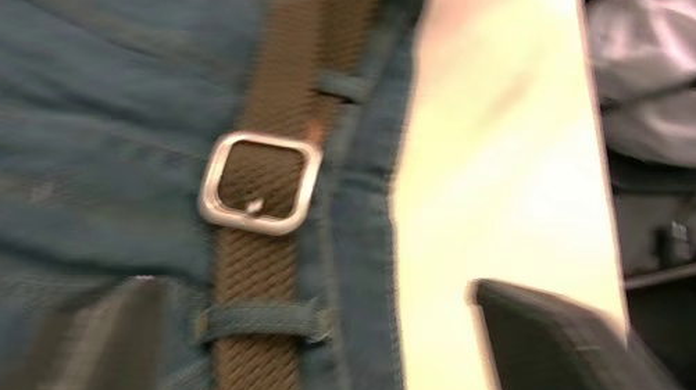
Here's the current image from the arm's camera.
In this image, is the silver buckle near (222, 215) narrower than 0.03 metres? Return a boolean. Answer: false
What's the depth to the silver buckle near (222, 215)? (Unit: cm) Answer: About 20.2 centimetres.
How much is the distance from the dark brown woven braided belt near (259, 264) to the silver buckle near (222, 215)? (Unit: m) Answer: About 0.022 metres, straight-line.
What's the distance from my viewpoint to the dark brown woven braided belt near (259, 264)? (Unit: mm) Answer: It's 200 millimetres away.
